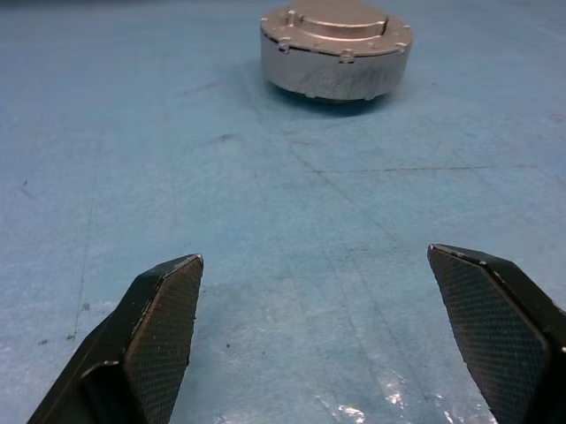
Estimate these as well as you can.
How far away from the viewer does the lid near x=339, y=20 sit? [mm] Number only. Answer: 201
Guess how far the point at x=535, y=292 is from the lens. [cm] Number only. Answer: 6.8
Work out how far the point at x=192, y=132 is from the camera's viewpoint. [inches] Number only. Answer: 7.9
